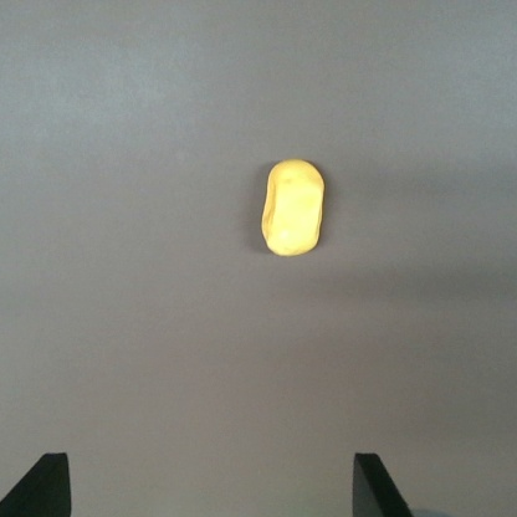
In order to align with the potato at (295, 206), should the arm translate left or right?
right

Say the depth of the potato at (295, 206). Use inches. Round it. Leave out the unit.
18

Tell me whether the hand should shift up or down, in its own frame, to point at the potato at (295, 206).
up

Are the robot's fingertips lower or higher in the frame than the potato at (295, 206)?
lower

